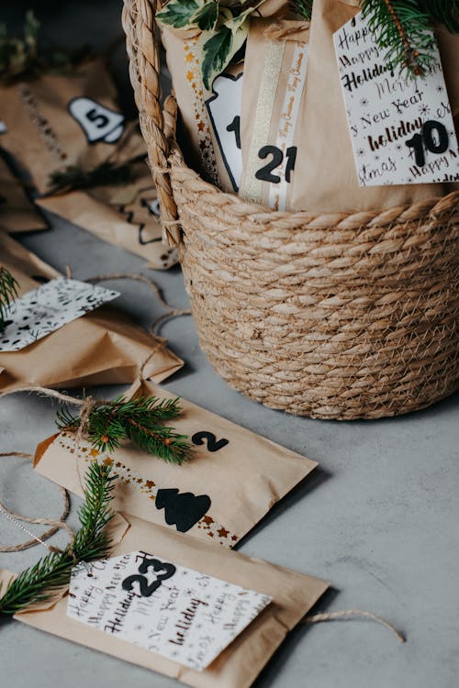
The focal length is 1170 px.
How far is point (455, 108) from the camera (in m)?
0.639
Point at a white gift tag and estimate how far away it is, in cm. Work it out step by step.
Pixel: (162, 606)
Edge pixels: (71, 588), (249, 623)
Size in pixels = sqrt((249 - 71)^2 + (623 - 588)^2) = 181 px
Physical size ≈ 9.3 cm
Depth = focal length * physical size / size in pixels = 1170 * 9.3 / 181 = 60.1 cm
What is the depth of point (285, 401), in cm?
71.3
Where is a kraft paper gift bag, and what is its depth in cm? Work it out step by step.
Pixel: (196, 483)
Edge pixels: (34, 461), (309, 472)
Size in pixels = sqrt((309 - 34)^2 + (472 - 461)^2) = 275 px
Physical size ≈ 16.0 cm
Depth = focal length * physical size / size in pixels = 1170 * 16.0 / 275 = 68.1 cm
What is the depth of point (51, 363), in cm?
74.5
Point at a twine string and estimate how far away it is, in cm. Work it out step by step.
Pixel: (350, 616)
Edge pixels: (305, 616), (404, 637)
Size in pixels = sqrt((404 - 305)^2 + (637 - 616)^2) = 101 px
Physical size ≈ 5.2 cm
Depth = focal length * physical size / size in pixels = 1170 * 5.2 / 101 = 60.2 cm
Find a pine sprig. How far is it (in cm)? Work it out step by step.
Pixel: (133, 427)
Edge pixels: (58, 416), (185, 435)
Size in pixels = sqrt((185 - 58)^2 + (435 - 416)^2) = 128 px
Physical size ≈ 7.7 cm
Depth = focal length * physical size / size in pixels = 1170 * 7.7 / 128 = 70.4 cm
